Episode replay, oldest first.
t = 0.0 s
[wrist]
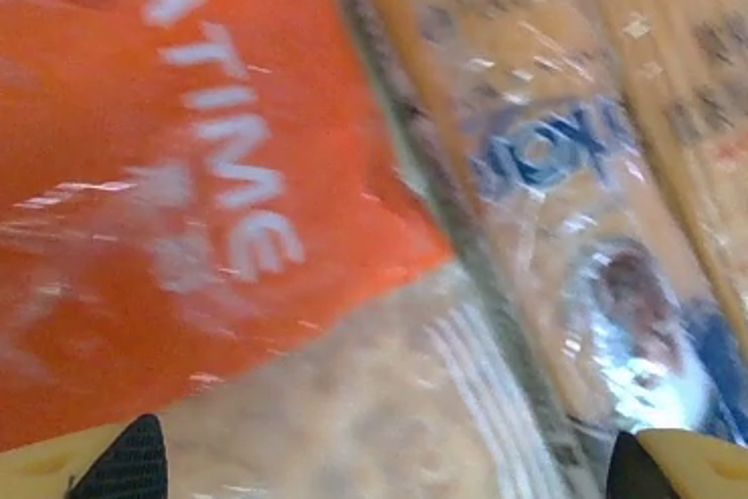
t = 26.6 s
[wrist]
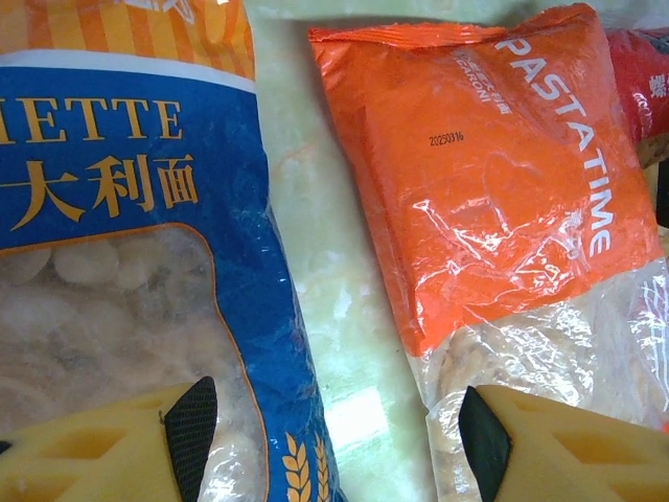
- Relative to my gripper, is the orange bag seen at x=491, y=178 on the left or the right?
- Right
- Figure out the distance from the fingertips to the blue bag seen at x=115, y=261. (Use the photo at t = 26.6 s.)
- 7.4 centimeters
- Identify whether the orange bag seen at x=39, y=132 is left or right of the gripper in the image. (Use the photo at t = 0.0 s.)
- Left
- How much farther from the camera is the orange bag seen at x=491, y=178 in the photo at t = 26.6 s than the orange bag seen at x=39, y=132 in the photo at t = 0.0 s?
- 4.7 centimeters
